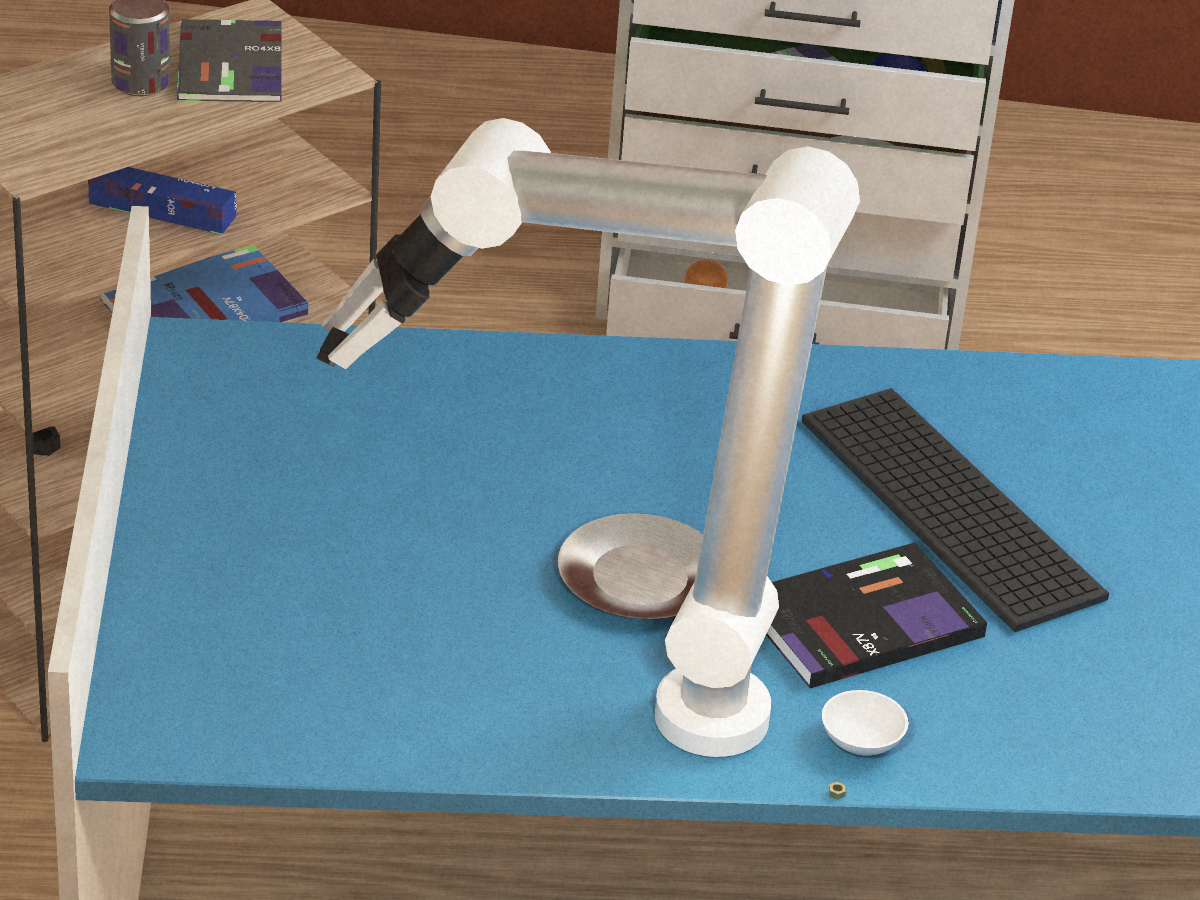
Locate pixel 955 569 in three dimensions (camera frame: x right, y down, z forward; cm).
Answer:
(40.1, 13.5, 359.3)

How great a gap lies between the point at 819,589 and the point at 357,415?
61.4cm

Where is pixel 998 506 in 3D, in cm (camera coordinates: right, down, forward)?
(46.0, 6.5, 367.9)

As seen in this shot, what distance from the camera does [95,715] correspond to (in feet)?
10.880

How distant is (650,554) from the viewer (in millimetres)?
3585

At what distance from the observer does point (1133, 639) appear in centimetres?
352.6

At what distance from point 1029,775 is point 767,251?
712mm

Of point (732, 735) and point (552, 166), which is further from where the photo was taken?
point (732, 735)

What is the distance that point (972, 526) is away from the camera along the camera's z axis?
364.4 centimetres

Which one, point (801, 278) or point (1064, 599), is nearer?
point (801, 278)

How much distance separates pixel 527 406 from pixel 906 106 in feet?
4.009

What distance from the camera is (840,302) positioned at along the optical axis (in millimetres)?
5017

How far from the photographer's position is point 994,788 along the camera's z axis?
331.5 cm

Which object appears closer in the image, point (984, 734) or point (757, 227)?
point (757, 227)

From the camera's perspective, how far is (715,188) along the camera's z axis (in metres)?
2.994

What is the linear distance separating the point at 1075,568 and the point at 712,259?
1.786 meters

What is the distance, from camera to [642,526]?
3.611 metres
